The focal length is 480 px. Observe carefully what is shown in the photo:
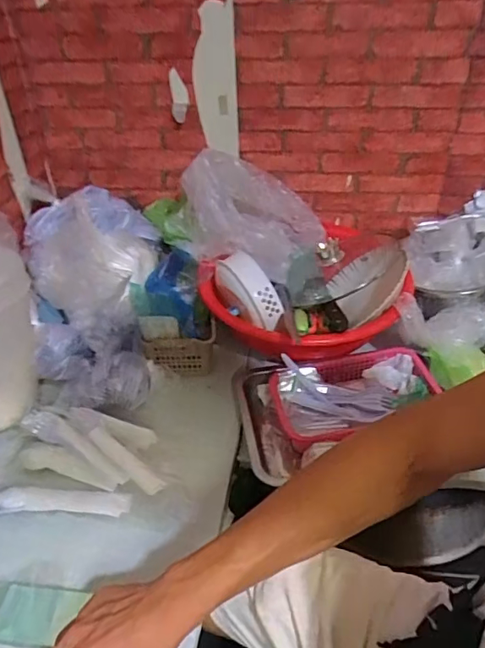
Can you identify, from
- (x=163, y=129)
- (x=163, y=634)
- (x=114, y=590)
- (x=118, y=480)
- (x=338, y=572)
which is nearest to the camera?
(x=163, y=634)

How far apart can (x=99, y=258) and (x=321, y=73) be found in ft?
1.54

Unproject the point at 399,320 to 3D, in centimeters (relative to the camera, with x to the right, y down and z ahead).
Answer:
(23.3, -0.6, 71.7)

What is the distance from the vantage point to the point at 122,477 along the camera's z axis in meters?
0.61

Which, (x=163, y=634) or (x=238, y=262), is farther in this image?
(x=238, y=262)

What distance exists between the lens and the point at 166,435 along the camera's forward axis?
676 mm

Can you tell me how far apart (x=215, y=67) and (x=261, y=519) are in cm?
69.0

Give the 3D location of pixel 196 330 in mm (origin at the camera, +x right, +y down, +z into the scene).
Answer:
(-84, 12, 878)

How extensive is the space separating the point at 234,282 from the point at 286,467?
0.28 metres

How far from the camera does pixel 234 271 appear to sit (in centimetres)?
73.0

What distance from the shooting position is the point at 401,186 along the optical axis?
35.71 inches

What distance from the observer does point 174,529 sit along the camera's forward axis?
0.58m

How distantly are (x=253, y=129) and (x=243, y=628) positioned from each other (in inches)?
30.57

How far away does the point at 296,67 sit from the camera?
776 mm

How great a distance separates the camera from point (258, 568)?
41.1cm

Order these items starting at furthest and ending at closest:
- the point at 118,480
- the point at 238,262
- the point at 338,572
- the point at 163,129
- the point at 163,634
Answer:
the point at 163,129 → the point at 238,262 → the point at 118,480 → the point at 338,572 → the point at 163,634

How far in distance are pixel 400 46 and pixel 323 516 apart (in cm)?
69.6

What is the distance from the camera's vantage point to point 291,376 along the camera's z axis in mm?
702

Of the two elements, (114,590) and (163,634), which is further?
(114,590)

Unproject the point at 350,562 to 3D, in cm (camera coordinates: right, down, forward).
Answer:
(11.9, 26.2, 53.1)

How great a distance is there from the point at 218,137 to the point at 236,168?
0.17 metres

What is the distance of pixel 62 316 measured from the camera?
74.3 centimetres

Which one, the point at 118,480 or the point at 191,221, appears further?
the point at 191,221
